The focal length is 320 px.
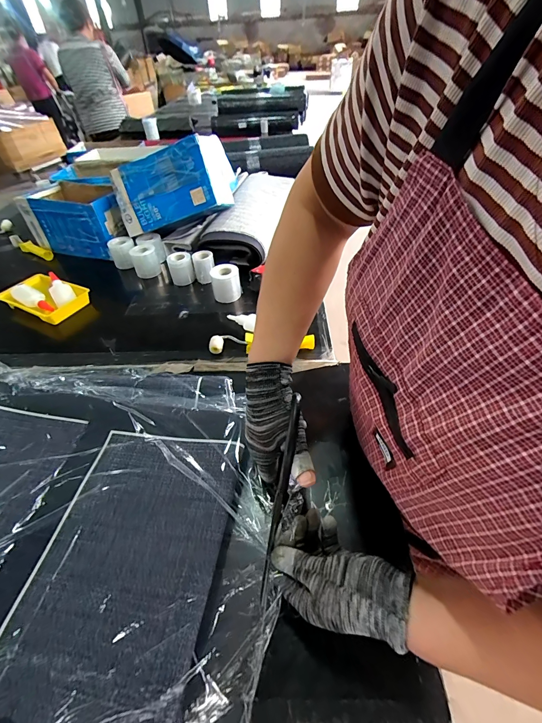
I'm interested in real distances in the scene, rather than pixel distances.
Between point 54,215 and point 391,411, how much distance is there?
3.131 feet

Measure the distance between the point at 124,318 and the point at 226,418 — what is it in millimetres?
406

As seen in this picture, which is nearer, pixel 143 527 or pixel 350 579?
pixel 350 579

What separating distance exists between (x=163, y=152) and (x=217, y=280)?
12.79 inches

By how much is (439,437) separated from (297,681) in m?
0.286

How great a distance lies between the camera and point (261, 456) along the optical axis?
364 mm

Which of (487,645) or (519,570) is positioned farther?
(487,645)

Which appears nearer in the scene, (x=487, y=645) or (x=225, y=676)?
(x=487, y=645)

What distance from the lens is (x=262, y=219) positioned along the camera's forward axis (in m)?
0.850

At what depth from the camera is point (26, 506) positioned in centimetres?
39.5

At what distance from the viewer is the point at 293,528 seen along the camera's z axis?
0.349 m

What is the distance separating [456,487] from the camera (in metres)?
0.211

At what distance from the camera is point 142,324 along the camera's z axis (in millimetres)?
690

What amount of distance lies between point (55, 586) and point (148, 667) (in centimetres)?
13.4

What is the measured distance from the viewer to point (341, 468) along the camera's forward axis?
452 mm

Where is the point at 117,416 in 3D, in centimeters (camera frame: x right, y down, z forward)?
(-23.0, 8.2, 47.4)

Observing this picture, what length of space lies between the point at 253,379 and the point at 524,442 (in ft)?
0.815

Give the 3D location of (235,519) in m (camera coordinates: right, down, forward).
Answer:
(-0.041, 0.185, 0.370)

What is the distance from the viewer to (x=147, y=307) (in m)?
0.729

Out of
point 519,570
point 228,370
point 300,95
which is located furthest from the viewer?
point 300,95

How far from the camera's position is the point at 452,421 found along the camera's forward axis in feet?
0.691

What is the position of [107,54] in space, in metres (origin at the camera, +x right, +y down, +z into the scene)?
(-0.903, -1.698, 1.752)

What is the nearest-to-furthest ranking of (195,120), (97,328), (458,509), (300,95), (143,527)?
1. (458,509)
2. (143,527)
3. (97,328)
4. (300,95)
5. (195,120)
